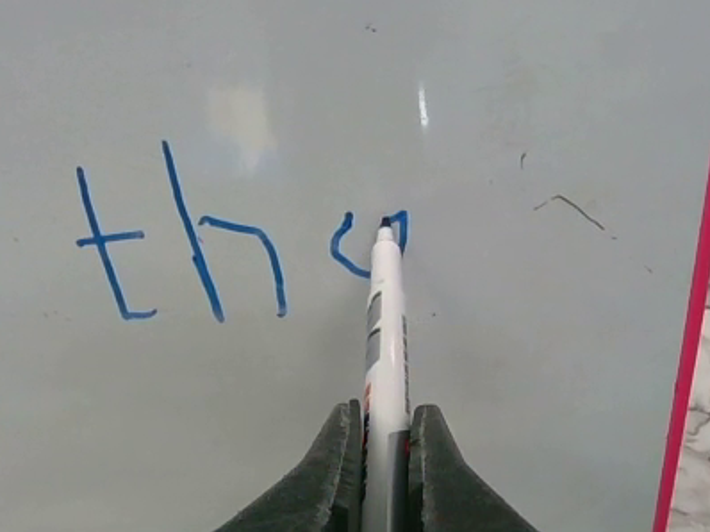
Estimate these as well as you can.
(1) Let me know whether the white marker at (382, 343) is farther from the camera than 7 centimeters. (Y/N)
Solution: Y
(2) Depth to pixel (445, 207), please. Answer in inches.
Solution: 7.6
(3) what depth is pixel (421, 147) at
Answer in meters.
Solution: 0.187
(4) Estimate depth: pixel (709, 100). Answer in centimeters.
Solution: 17.6
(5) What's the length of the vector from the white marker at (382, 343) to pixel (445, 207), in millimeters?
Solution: 54
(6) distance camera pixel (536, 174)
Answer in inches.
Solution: 7.4
